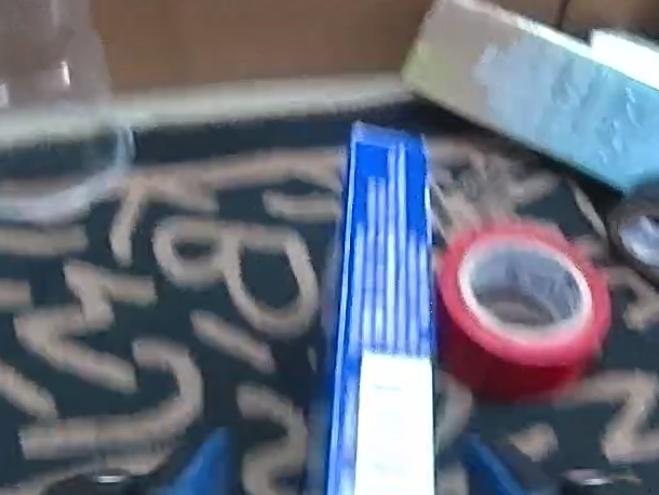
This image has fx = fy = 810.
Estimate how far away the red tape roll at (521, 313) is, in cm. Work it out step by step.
True size ≈ 4.7 cm
Edges: (518, 219), (529, 398)
Size in the image = √((529 − 518)² + (398 − 219)²) = 179 px
Distance from the camera = focal length × true size / size in the image = 810 × 4.7 / 179 = 21.3 cm
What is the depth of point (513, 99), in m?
0.261
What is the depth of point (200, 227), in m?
0.234
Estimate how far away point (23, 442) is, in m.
0.178
